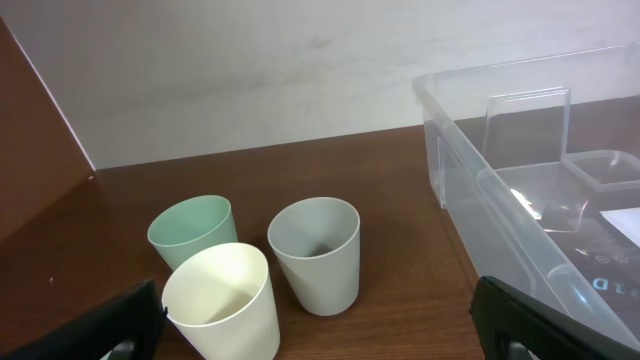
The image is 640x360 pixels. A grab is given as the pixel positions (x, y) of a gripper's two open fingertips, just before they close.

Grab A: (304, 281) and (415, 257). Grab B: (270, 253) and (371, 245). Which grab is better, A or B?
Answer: B

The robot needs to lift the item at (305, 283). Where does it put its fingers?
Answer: [[268, 262], [370, 238]]

